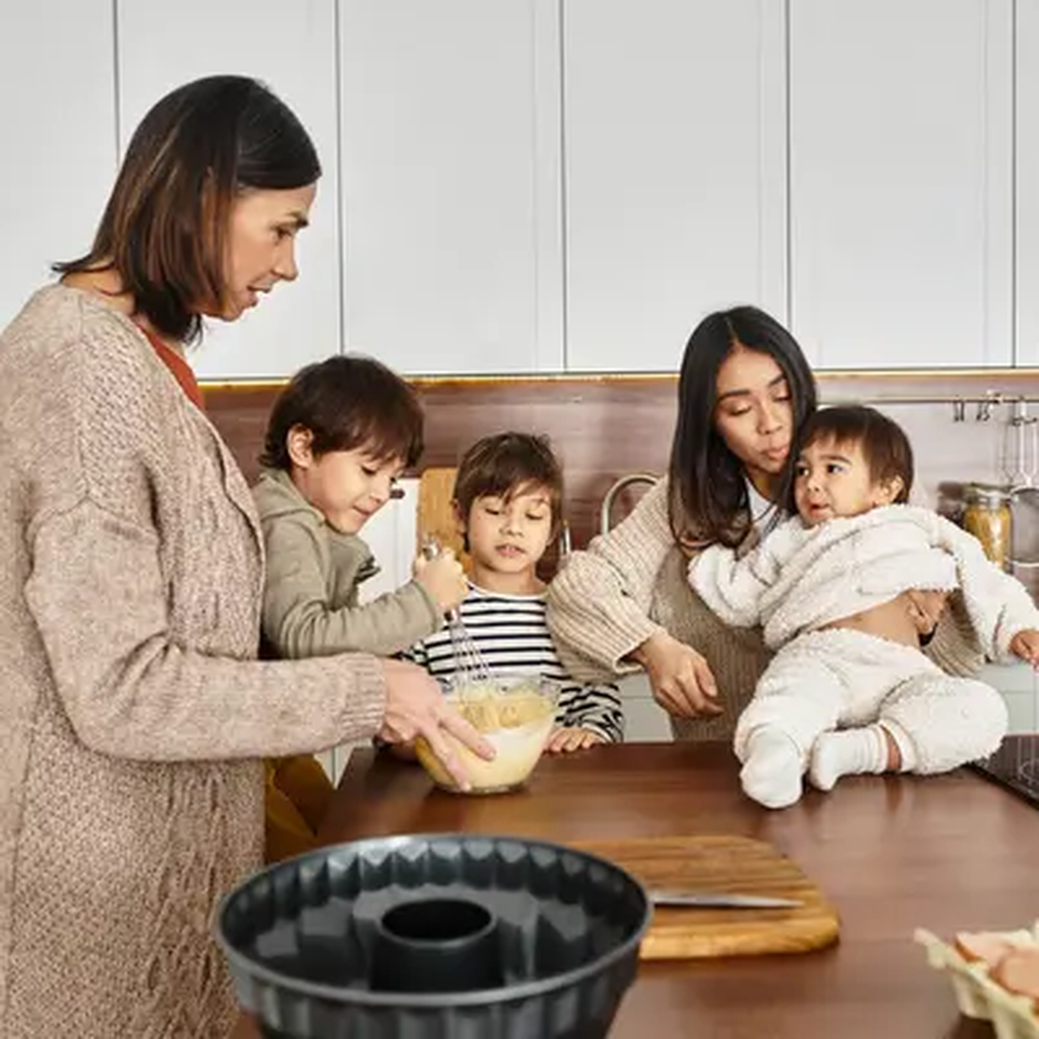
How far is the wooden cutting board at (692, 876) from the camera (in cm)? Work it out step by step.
Edge pixels: (577, 845), (837, 939)
Actual span ≈ 19.9 cm
Span in the image = √((837 - 577)² + (939 - 845)²) = 276 px
Focal length ≈ 1260 px
Distance from the camera = focal length · actual span / span in the image = 1260 · 19.9 / 276 = 90.8 cm
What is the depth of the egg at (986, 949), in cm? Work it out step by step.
Edge pixels: (953, 945), (1020, 945)
Actual span ≈ 3.6 cm
Span in the image = 1020 - 953 = 67 px
Distance from the camera = focal length · actual span / span in the image = 1260 · 3.6 / 67 = 67.7 cm
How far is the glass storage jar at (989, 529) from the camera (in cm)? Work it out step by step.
Edge pixels: (1004, 487), (1002, 569)
Actual span ≈ 19.6 cm
Span in the image = √((1004 - 1002)² + (569 - 487)²) = 82 px
Distance from the camera = focal length · actual span / span in the image = 1260 · 19.6 / 82 = 301.2 cm
